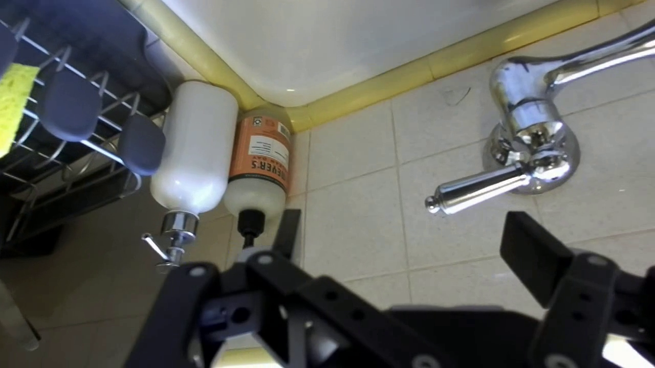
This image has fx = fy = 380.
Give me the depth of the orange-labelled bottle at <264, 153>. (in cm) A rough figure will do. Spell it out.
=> forty-one centimetres
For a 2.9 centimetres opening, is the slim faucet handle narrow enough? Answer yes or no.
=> yes
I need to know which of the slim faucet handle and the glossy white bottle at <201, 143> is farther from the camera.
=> the glossy white bottle
